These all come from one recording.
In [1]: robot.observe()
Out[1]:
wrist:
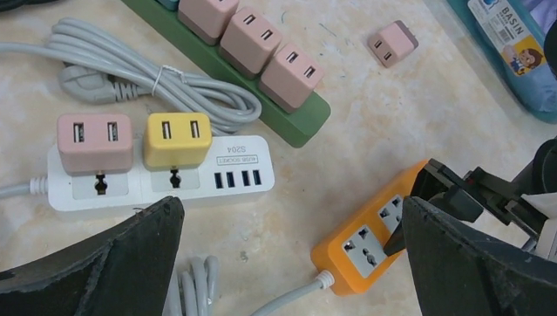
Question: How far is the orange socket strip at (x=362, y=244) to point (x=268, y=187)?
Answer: about 92mm

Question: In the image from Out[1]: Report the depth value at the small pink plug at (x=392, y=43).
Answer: about 430mm

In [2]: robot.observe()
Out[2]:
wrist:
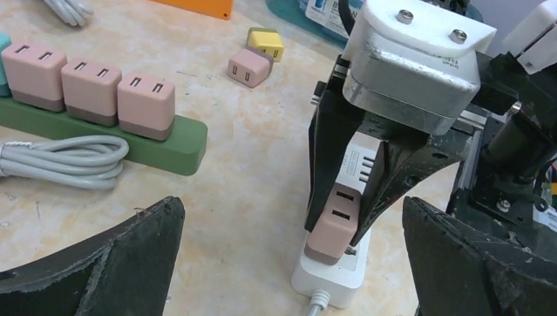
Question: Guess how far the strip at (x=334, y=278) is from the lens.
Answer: about 271mm

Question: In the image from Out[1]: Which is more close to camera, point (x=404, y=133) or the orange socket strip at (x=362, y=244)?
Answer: the orange socket strip at (x=362, y=244)

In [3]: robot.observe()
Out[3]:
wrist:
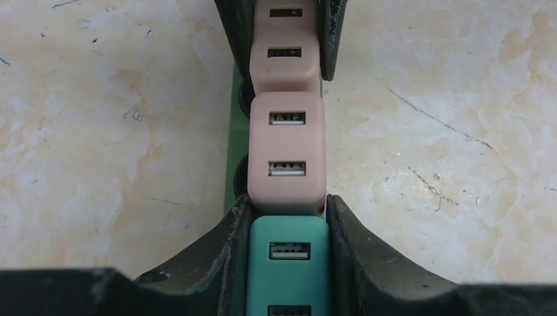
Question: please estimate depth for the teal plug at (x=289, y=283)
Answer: about 110mm

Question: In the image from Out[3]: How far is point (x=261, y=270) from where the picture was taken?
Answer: about 111mm

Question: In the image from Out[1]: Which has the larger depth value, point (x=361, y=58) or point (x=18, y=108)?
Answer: point (x=361, y=58)

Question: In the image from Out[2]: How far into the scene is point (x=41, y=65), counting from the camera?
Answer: about 289mm

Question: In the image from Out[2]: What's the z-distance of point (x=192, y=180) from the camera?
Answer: about 342mm

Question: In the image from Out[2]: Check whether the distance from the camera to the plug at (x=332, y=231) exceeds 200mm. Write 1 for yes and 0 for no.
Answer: 1

